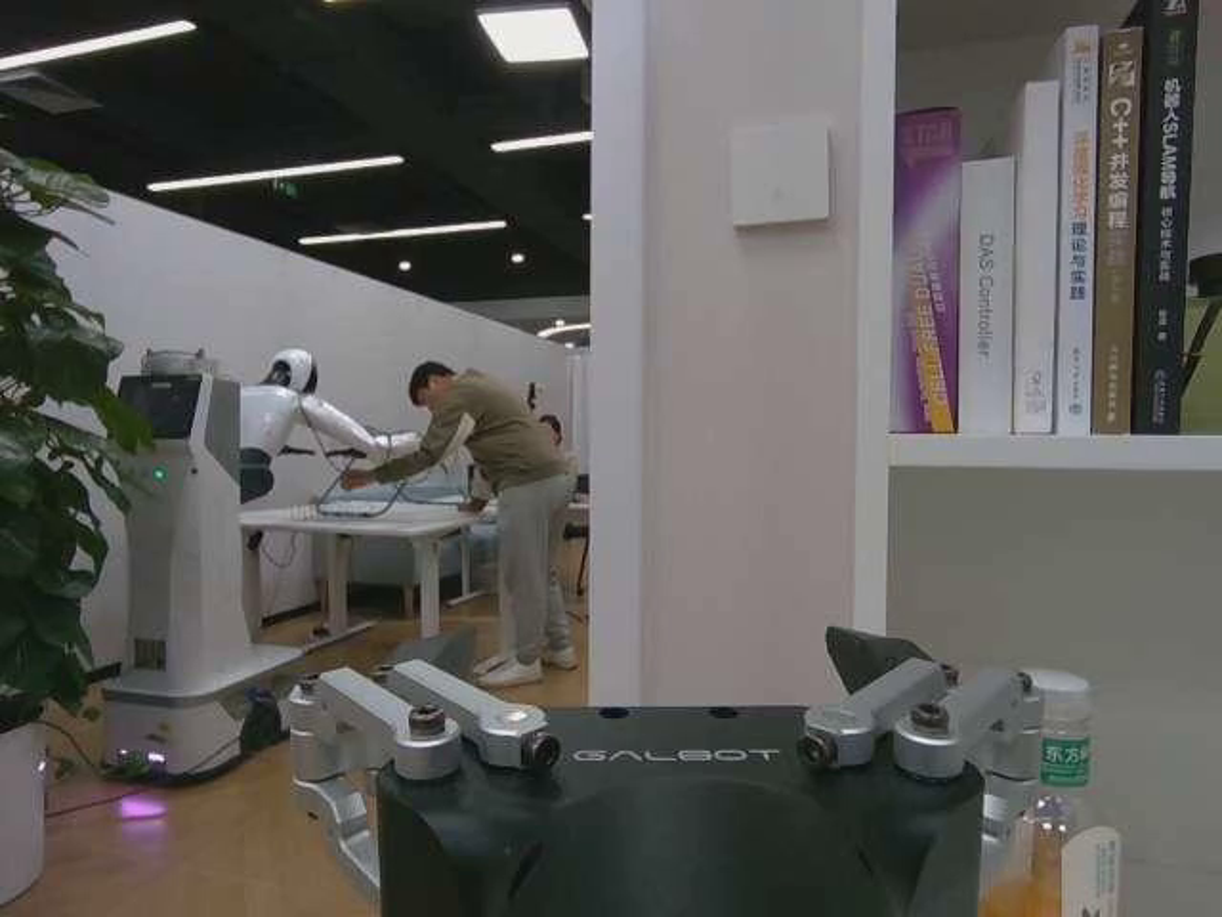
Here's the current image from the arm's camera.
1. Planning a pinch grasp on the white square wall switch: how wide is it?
0.085 m
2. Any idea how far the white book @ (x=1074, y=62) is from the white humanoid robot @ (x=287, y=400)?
2.699 m
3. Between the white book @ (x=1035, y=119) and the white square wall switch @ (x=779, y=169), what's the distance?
0.252 m
